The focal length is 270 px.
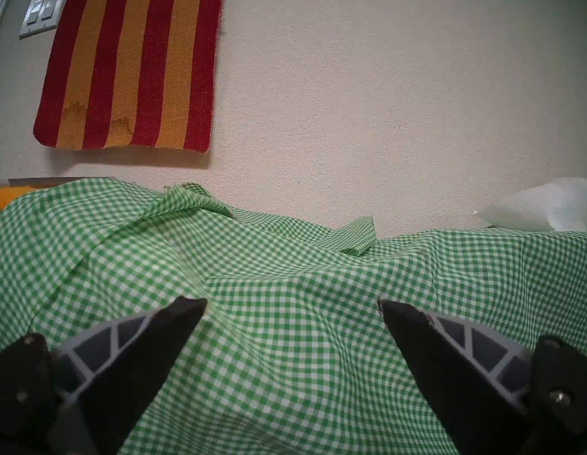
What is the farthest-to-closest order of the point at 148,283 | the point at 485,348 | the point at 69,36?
the point at 69,36
the point at 148,283
the point at 485,348

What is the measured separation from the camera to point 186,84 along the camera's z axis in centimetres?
46.9

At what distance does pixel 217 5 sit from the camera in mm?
455

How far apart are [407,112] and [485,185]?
246 mm

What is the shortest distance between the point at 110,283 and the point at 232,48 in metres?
0.498

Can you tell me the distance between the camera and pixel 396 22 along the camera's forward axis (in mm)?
506

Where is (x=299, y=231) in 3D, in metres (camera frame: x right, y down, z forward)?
(0.009, 0.005, 0.365)

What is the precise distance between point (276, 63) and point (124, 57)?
28.8cm

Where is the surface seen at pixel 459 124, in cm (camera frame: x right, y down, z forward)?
(35.8, -22.3, 54.8)

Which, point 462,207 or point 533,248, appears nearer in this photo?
point 533,248

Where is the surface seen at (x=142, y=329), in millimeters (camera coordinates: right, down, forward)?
(-47, 31, 78)

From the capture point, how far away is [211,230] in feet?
0.755

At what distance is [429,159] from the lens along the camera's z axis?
21.52 inches

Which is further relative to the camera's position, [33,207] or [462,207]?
[462,207]

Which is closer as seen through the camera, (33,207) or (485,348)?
(485,348)

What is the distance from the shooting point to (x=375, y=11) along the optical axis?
0.499 m

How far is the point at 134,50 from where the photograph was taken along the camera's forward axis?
0.451 metres

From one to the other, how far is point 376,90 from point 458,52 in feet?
0.753

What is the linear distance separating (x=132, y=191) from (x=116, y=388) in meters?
0.174

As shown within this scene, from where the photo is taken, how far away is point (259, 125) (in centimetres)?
49.8

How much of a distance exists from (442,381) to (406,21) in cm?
67.4

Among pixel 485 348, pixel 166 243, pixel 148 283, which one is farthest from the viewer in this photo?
pixel 166 243

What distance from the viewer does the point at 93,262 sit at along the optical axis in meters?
0.141
